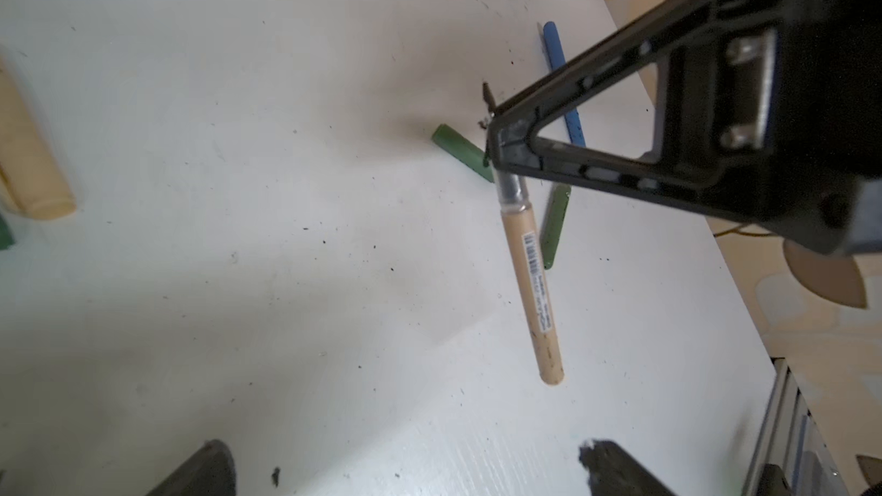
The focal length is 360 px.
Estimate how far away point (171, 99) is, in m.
0.156
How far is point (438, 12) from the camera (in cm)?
28.6
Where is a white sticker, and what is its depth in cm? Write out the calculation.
Location: (531, 246)
Opposite edges: (528, 232), (547, 332)
Size in the image = √((547 − 528)² + (332 − 232)²) = 102 px
Real size ≈ 4.1 cm
Distance = focal length × real size / size in the image = 360 × 4.1 / 102 = 14.5 cm
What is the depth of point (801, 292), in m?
0.489
